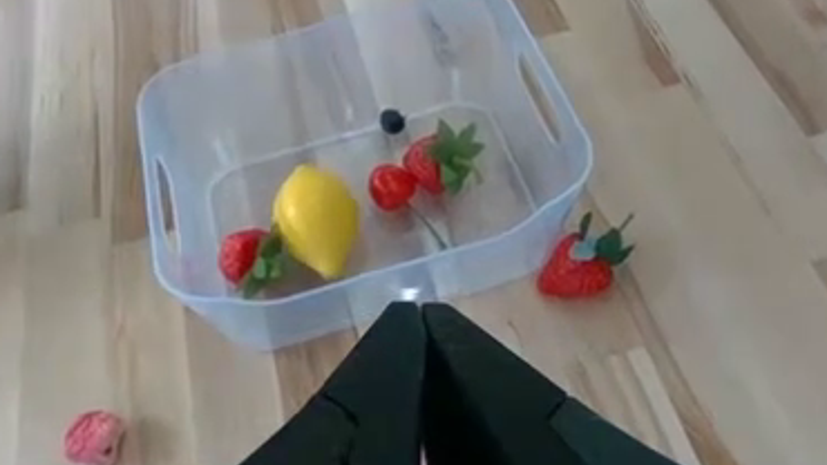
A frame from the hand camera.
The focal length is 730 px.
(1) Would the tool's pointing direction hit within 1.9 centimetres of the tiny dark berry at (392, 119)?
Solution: no
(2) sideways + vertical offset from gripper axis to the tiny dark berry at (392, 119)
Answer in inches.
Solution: right: 0.1 inches / down: 1.4 inches
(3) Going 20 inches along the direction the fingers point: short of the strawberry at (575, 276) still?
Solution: no
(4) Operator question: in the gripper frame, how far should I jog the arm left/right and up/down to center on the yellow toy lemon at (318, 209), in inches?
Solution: left: 1.4 inches / down: 2.5 inches
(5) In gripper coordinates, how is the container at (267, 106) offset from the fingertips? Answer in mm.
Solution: left: 71 millimetres / down: 33 millimetres / forward: 340 millimetres
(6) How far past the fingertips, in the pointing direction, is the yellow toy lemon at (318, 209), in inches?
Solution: around 9.5 inches
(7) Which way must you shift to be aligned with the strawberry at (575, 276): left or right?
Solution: right
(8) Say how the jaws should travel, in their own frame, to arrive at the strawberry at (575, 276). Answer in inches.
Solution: right: 3.5 inches / down: 3.5 inches / forward: 8.6 inches
